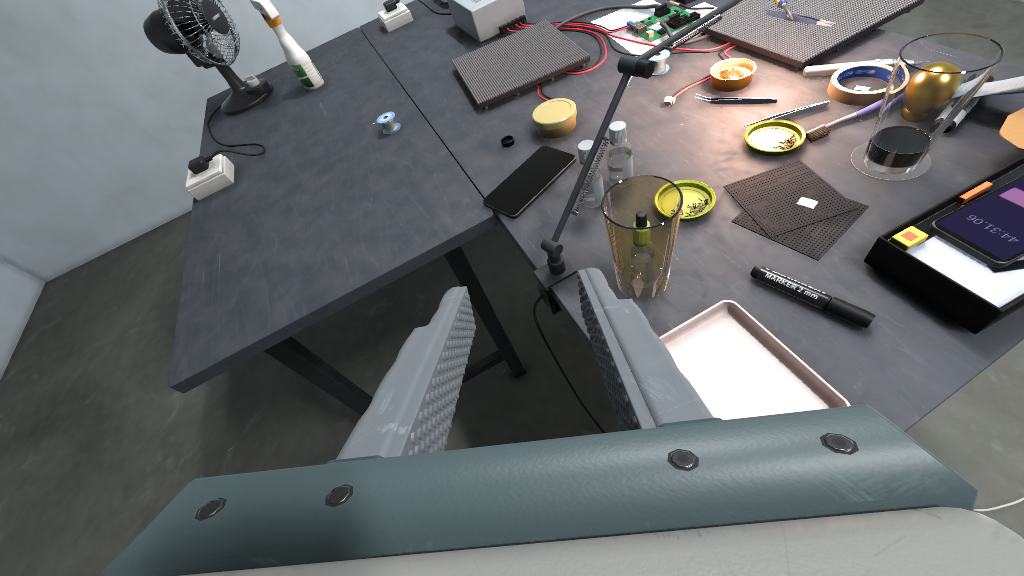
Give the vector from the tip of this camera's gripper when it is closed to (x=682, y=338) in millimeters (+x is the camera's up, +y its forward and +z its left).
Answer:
(-50, 246, -181)

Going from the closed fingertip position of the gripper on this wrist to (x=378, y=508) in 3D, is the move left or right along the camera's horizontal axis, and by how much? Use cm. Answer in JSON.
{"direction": "left", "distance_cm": 2.9}

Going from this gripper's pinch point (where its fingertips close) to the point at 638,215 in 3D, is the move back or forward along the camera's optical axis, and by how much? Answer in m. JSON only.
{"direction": "forward", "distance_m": 0.215}

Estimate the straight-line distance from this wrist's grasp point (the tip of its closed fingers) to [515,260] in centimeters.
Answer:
141.0

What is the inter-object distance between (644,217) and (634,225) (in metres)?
0.02

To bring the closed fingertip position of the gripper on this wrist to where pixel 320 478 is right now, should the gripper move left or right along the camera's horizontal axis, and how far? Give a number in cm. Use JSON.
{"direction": "left", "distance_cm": 4.2}

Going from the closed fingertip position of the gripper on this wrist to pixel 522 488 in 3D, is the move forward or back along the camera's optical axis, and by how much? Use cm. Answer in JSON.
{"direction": "back", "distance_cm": 14.1}

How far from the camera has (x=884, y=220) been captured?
0.48m

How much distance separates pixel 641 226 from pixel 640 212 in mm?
15

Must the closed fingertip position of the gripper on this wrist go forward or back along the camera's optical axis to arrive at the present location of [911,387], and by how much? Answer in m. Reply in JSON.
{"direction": "forward", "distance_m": 0.166}

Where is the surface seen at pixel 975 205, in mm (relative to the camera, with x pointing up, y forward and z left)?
(84, 419, -471)

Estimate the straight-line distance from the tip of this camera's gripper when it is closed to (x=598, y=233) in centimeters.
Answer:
39.8

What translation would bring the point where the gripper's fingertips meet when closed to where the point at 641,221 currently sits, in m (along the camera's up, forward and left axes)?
(0.074, 0.217, -0.127)

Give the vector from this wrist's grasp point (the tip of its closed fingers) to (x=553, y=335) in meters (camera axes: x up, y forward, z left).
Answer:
(-0.152, 1.163, -0.131)

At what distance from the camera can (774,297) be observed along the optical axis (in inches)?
18.05

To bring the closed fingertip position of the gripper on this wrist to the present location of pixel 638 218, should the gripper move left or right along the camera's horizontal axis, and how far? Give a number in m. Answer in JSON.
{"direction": "right", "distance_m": 0.123}

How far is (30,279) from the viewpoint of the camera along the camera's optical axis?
239.7 cm

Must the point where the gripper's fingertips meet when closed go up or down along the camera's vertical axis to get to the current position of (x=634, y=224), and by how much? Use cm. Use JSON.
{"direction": "up", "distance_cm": 7.4}

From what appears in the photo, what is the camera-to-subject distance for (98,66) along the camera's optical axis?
196.5cm
